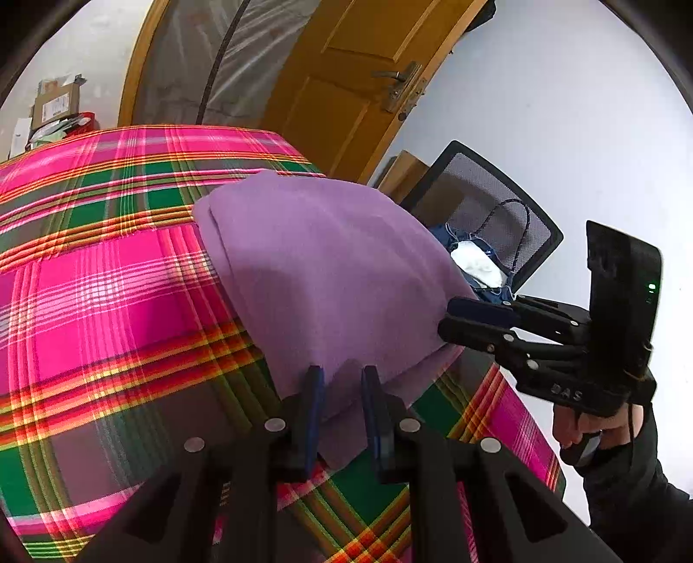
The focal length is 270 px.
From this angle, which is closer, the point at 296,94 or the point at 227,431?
the point at 227,431

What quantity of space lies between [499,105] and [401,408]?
100.4 centimetres

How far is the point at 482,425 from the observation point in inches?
7.45

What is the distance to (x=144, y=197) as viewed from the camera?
18.1cm

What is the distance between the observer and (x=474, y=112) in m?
0.669

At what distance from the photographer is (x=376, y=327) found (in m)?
0.156

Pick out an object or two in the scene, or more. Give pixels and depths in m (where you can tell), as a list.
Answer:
- orange wooden door (346, 86): 0.704 m
- purple cloth (328, 269): 0.155 m
- plaid tablecloth (108, 303)
- black mesh chair (490, 203)

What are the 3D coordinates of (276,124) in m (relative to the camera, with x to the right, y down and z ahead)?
(-0.352, -0.939, 1.131)

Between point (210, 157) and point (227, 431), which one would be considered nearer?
point (227, 431)

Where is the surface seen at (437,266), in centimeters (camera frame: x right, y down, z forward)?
(8.3, -3.3, 22.3)

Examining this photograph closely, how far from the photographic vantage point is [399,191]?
3.030 ft

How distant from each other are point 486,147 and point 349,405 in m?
0.925

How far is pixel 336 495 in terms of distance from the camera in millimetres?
114

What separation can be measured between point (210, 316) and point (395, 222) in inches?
6.58

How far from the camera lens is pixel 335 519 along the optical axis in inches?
4.08

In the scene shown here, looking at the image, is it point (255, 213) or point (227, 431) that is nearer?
point (227, 431)

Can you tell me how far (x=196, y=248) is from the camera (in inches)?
6.89
